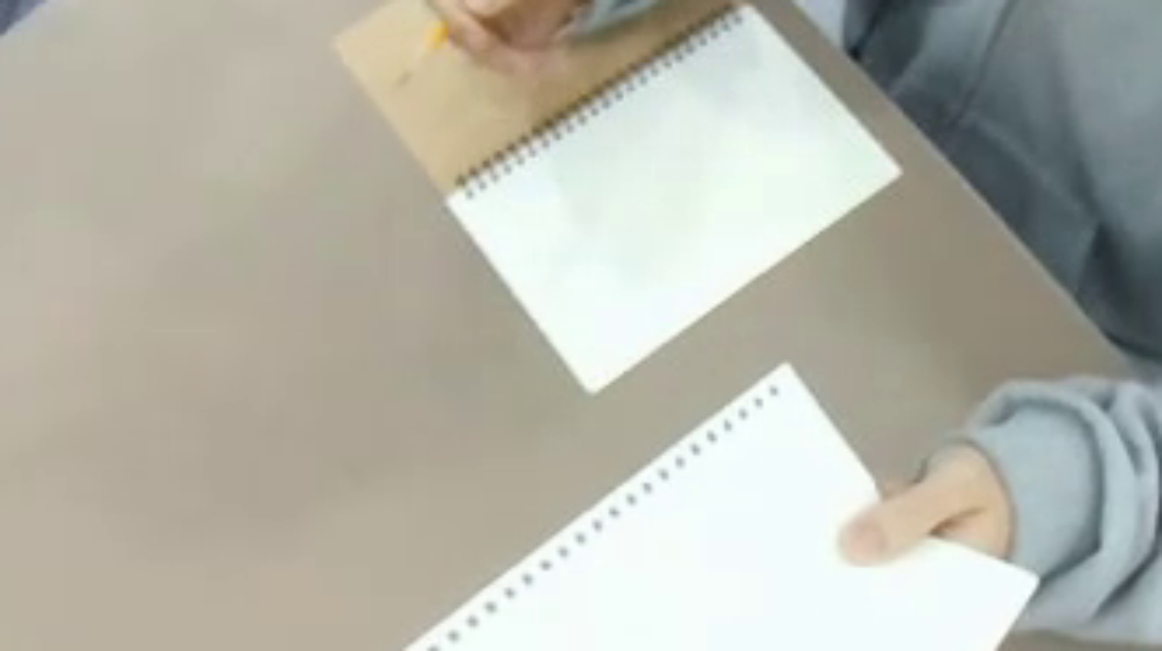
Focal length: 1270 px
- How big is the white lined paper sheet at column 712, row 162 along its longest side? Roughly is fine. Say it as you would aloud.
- Twenty-one centimetres
